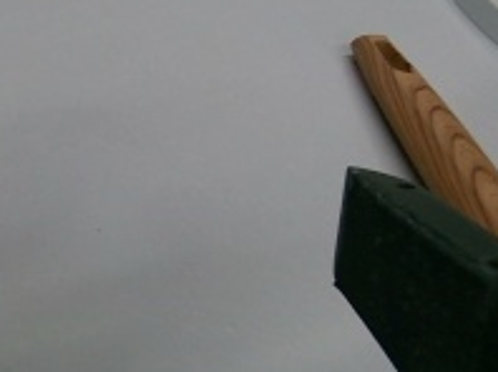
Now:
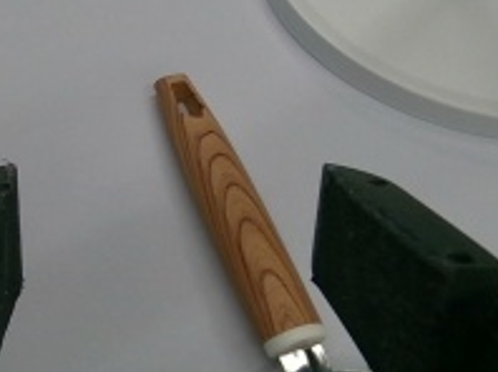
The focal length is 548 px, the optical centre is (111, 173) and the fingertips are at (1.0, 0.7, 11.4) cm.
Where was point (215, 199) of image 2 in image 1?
[439, 147]
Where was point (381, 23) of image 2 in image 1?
out of view
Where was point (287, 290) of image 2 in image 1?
out of view
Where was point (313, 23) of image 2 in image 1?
out of view
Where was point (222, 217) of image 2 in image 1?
[450, 164]
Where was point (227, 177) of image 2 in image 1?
[451, 128]
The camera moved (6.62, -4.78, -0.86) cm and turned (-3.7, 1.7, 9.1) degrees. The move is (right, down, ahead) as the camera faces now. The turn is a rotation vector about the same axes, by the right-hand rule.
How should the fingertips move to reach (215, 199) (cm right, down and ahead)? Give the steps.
Match in image 1: (439, 147)
Lens distortion: small
With the camera's turn undone = (439, 147) rotated by (3.7, -1.7, -9.1) degrees = (409, 62)
Disparity in x = 409 - 215 = 194 px
Pixels from centre = 409 - 111 = 298 px
Depth = (focal length * move right - pixels from centre * move ahead) / disparity = (548 * 6.62 - 298 * (-0.86)) / 194 = (3627.76 - (-256.28)) / 194 = 3884.04 / 194 = 20.0 cm
Right of the camera = (x - centre x) * depth / focal length = (215 - 111) * 20.0 / 548 = 3.8 cm
Down from the camera = (y - centre y) * depth / focal length = (199 - 173) * 20.0 / 548 = 0.9 cm
Offset = (right, down, depth) - fingertips = (3.8, 0.9, 20.0) - (1.0, 0.7, 11.4) = (2.8, 0.2, 8.6) cm
If I closed now, would that point be between the fingertips? no
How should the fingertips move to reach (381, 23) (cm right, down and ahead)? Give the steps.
Match in image 1: out of view, so can't triangulate
Depth by eye: about 26.9 cm
Right of the camera: about 13.4 cm
Down from the camera: about -7.4 cm
Offset = (right, down, depth) - fingertips = (13.4, -7.4, 26.9) - (1.0, 0.7, 11.4) = (12.4, -8.1, 15.5) cm
If I closed now, would that point be between the fingertips? no
